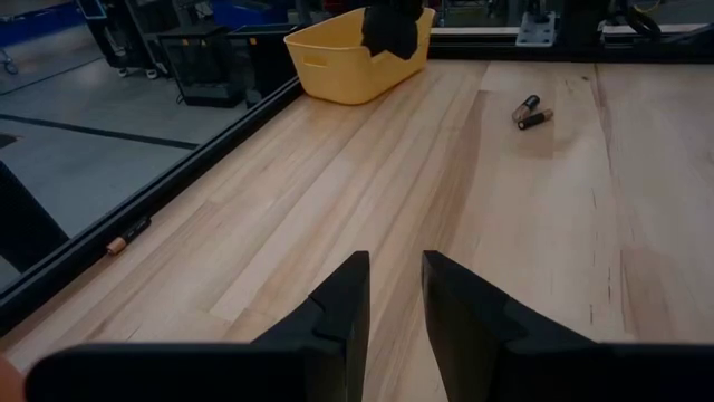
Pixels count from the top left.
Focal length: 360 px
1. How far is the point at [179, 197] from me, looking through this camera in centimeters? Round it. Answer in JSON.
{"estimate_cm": 36}
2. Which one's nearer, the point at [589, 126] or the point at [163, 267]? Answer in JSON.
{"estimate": "point at [163, 267]"}
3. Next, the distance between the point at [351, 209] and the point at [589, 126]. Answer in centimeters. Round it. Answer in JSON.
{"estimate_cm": 27}
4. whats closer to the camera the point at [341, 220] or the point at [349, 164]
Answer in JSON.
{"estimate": "point at [341, 220]"}
